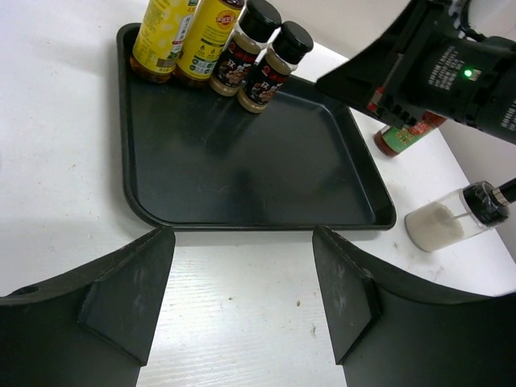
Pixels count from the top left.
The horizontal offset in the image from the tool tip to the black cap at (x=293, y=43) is 47 mm right.
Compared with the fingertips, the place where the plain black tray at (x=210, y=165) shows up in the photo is higher.
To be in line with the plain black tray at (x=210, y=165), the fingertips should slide 37 mm left.
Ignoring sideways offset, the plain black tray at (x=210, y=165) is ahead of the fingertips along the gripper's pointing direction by 144 mm.
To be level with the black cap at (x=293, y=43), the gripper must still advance 247 mm.
